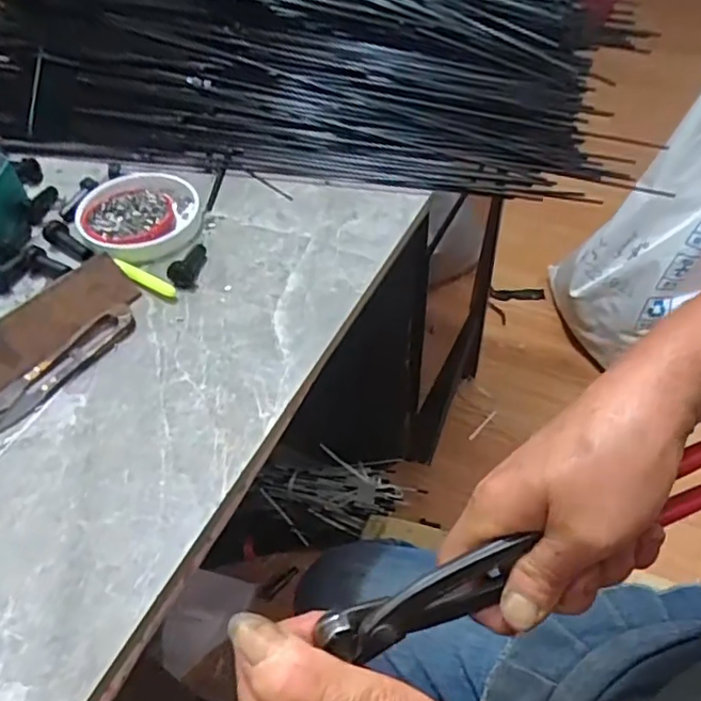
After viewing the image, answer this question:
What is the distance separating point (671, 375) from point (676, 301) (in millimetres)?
1164

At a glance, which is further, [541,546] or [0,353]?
[0,353]

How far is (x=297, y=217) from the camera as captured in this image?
523 mm

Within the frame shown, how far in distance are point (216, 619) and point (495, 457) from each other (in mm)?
626

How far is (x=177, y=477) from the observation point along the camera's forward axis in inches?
14.36

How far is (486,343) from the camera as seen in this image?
1494 millimetres

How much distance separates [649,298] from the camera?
125.9cm

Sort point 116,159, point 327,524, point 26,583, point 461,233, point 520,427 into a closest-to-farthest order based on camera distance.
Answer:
point 26,583 < point 116,159 < point 327,524 < point 520,427 < point 461,233

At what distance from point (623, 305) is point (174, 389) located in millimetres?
1131

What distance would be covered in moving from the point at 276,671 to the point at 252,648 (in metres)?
0.014

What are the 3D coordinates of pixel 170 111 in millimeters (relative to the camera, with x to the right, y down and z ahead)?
(-157, -207, 601)

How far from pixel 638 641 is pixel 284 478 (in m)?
0.868

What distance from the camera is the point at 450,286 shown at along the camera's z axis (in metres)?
1.669

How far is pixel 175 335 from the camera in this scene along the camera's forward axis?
44.2cm

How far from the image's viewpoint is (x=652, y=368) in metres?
0.242

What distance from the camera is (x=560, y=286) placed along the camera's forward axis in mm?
1581

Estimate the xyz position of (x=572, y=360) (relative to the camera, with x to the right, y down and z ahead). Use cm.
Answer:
(52.0, 2.6, 146.0)

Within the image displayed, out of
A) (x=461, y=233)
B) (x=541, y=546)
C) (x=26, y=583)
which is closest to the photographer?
(x=541, y=546)

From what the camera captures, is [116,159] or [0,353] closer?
[0,353]

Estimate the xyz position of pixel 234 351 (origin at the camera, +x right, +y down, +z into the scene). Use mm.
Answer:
(-76, 3, 428)

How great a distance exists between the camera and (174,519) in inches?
13.67

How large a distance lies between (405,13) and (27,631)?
1.922ft

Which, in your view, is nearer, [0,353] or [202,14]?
[0,353]
